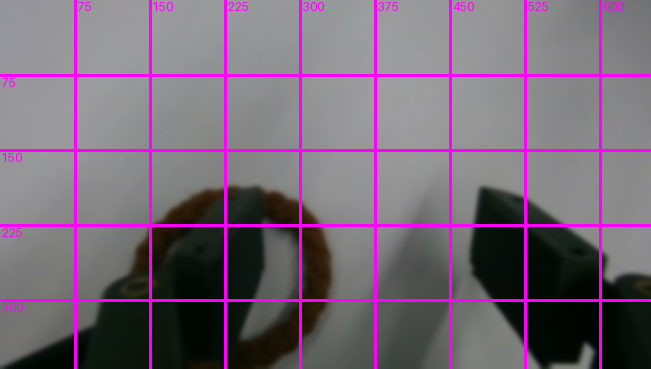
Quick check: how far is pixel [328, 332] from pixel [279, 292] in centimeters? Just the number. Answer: 1.9
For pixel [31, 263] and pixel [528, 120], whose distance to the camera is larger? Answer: pixel [528, 120]
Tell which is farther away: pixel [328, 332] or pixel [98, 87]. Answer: pixel [98, 87]
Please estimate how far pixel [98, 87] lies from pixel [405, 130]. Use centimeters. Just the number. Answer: 11.1
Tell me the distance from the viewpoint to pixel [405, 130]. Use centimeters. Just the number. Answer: 13.2
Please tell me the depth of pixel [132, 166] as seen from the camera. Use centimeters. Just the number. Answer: 12.5
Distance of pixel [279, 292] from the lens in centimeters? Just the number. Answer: 11.2
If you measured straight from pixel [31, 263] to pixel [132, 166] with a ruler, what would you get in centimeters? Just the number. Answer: 4.1
